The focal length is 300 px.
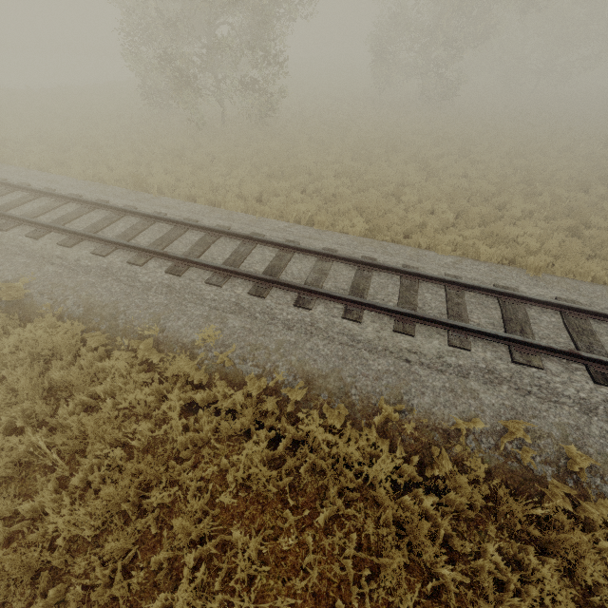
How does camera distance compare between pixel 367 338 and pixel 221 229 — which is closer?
pixel 367 338

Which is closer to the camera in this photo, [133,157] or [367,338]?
[367,338]

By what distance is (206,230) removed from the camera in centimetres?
863

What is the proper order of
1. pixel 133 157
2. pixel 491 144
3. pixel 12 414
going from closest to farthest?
1. pixel 12 414
2. pixel 133 157
3. pixel 491 144

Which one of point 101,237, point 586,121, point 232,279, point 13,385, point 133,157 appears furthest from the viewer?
point 586,121

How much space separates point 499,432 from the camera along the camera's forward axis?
4992mm

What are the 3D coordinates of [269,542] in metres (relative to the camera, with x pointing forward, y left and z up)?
(4.07, 0.46, -3.20)

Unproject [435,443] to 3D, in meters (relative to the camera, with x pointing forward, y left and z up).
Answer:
(5.02, -2.17, -2.30)

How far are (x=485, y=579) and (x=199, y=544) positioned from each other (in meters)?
3.75

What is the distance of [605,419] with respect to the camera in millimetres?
5191

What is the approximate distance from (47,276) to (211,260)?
3.78m

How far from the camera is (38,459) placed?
478 centimetres

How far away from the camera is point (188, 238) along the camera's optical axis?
8430 mm

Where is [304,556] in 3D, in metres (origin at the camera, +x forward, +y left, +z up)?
(4.08, -0.01, -3.38)

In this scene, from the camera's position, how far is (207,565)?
156 inches

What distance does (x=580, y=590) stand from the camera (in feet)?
13.0

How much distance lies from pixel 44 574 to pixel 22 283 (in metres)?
6.02

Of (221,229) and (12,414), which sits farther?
(221,229)

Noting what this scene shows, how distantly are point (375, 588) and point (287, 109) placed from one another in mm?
25758

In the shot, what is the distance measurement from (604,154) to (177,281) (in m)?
24.8

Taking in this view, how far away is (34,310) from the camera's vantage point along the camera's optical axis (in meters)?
6.68
